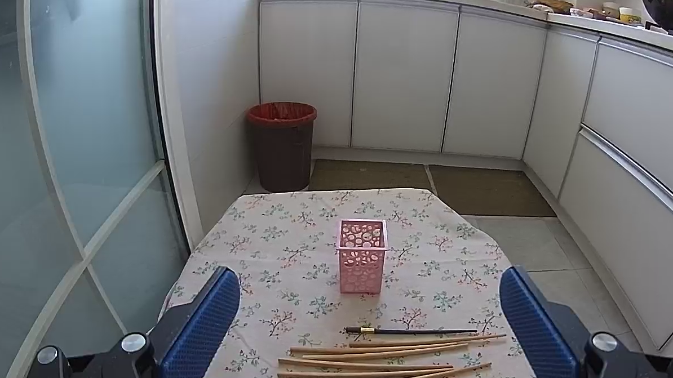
How far does the pink perforated holder at pixel (362, 256) extend at its longest? A rough figure will do. Answer: 0.13 metres.
Which is nearer to us in this shot, the red-lined bin at pixel (281, 146) or the floral tablecloth at pixel (269, 254)? Answer: The floral tablecloth.
Planning a pinch grasp on the pink perforated holder at pixel (362, 256): how wide is it? A rough figure will do. Answer: 0.07 metres.
